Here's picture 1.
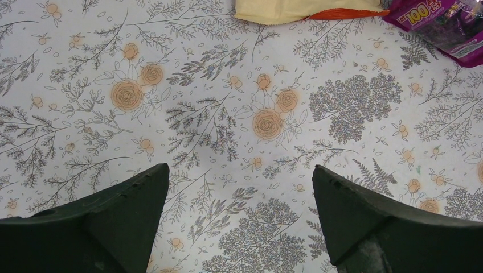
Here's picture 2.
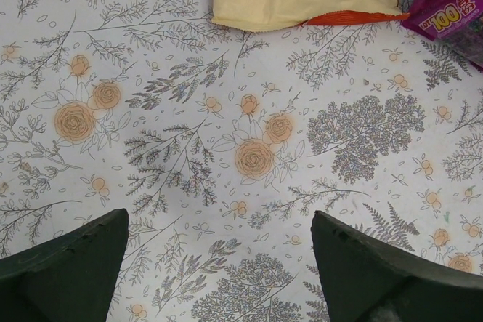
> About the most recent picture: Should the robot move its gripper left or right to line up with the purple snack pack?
right
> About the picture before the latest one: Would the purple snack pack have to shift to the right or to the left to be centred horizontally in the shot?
left
